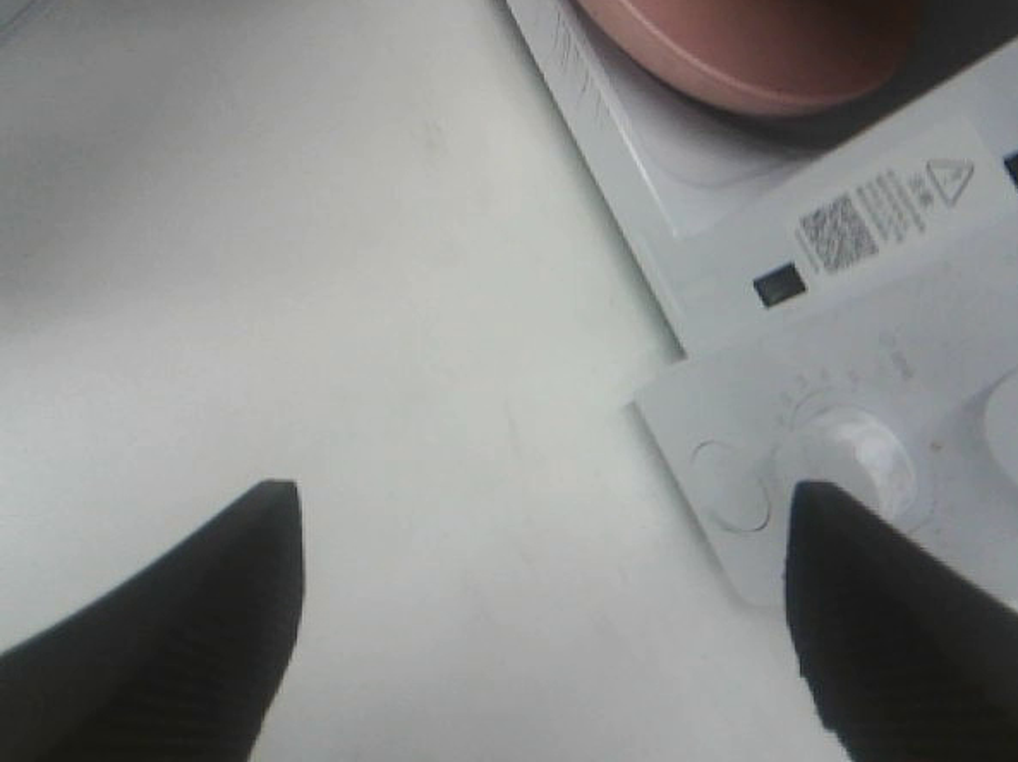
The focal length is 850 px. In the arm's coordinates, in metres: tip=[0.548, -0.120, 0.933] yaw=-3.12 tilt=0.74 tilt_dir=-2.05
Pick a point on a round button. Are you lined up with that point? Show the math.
Round button: at (735, 484)
Going straight down, the gripper lands at: (306, 546)
Gap right in the picture ~ 0.138 m
Gap up in the picture ~ 0.021 m
Picture right, in the arm's axes = (cos(yaw), sin(yaw)) = (cos(-3.12), sin(-3.12)) = (-1.000, -0.022)
Picture up, in the arm's axes = (-sin(yaw), cos(yaw)) = (0.022, -1.000)
Move = gap right * picture right + gap up * picture up = 0.138 * (-1.000, -0.022) + 0.021 * (0.022, -1.000) = (-0.138, -0.024) m
Goal = tip + move = (0.548, -0.120) + (-0.138, -0.024) = (0.410, -0.144) m
Length of the move = sqrt((-0.138)**2 + (-0.024)**2) = 0.140 m
Lined up (within 0.02 m)? 0.140 >= 0.02, so no
